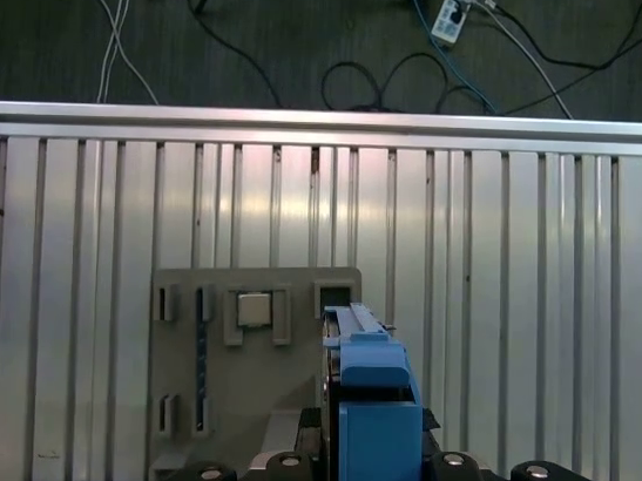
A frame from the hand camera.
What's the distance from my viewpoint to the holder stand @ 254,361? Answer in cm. 46.3
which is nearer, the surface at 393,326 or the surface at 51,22 surface at 393,326
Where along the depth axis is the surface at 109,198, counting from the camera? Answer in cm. 48.1
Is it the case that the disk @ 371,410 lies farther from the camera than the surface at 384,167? no
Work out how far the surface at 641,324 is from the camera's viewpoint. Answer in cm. 47.6
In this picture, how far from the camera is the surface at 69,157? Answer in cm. 48.3
